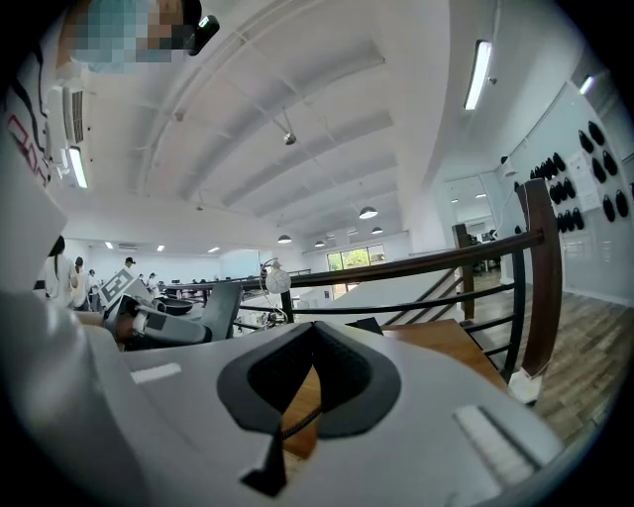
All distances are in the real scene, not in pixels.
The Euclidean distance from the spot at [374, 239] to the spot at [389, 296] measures 5.67 m.
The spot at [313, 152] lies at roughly 3.60 m from the camera.
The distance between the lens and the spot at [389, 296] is 2.10 m.
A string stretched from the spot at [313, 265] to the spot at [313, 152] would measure 5.43 m.
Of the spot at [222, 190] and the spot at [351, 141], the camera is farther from the spot at [222, 190].
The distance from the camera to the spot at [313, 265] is 7.84 m.
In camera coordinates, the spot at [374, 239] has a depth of 7.28 m.
